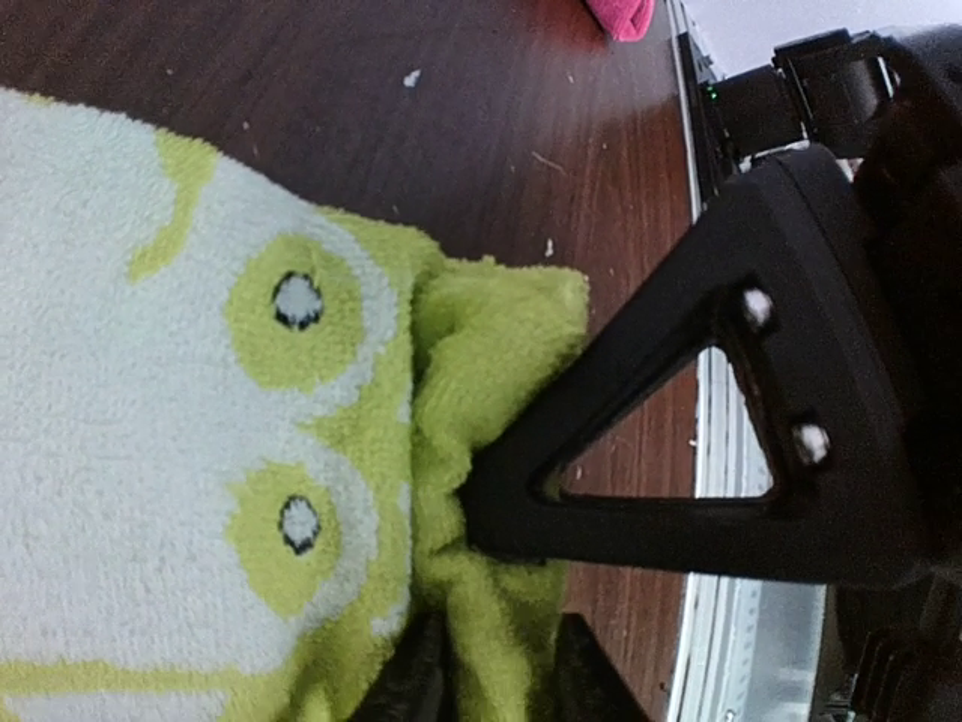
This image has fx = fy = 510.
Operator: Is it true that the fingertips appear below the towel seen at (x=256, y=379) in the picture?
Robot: yes
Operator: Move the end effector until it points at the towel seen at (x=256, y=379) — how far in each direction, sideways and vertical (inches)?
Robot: 1.4 left, 2.3 up
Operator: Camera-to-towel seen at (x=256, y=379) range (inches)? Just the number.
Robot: 2.7
